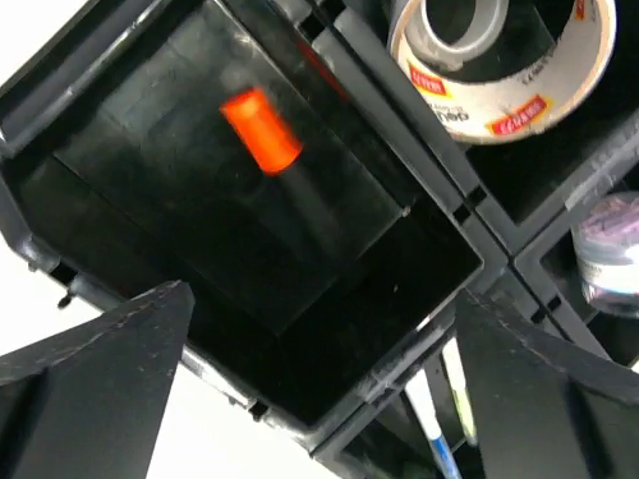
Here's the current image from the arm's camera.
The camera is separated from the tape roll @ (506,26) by 10 inches.
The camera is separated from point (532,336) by 4 inches.
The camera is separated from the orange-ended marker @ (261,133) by 9 inches.
